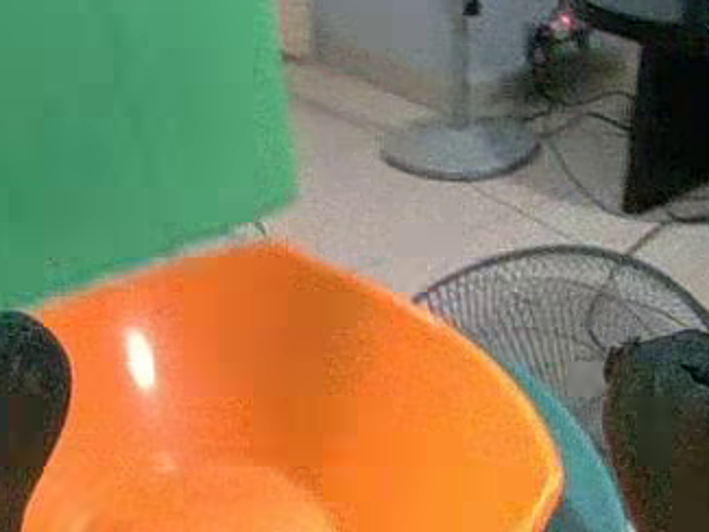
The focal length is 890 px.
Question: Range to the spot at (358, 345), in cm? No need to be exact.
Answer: 28

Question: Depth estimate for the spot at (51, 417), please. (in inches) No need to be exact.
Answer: 4

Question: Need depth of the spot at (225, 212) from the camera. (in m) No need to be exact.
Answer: 0.45

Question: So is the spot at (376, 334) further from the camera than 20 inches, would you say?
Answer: No

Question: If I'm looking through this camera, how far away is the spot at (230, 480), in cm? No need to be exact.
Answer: 29

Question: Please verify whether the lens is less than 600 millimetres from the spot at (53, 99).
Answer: Yes

